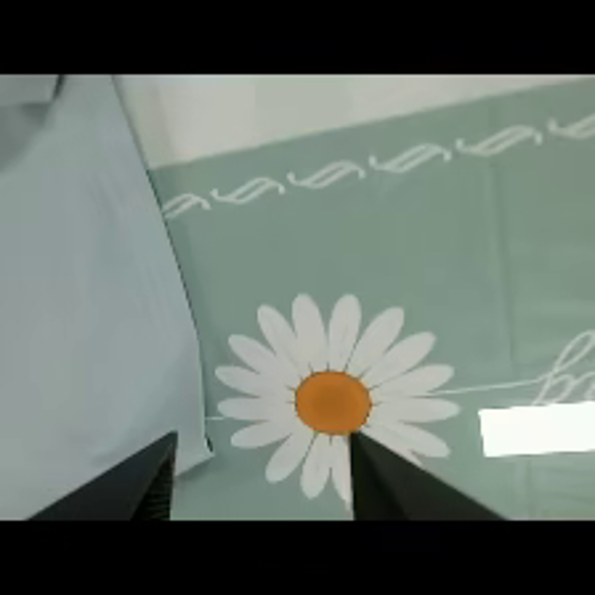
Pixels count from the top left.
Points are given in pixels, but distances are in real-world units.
1. Next, the distance between the spot at column 521, row 466 and the spot at column 553, row 405.
3.6 centimeters
2. Let me know the depth of the spot at column 296, row 229.
27.5 centimeters
3. From the camera, how far is the spot at column 86, row 322?
31.1 centimeters
4. Where along the depth axis is the spot at column 521, row 466, counting from the camera?
30.2 centimeters
5. Depth reading at the spot at column 57, row 152?
27.9 centimeters
6. distance from camera to the spot at column 460, row 436?
30.1 centimeters
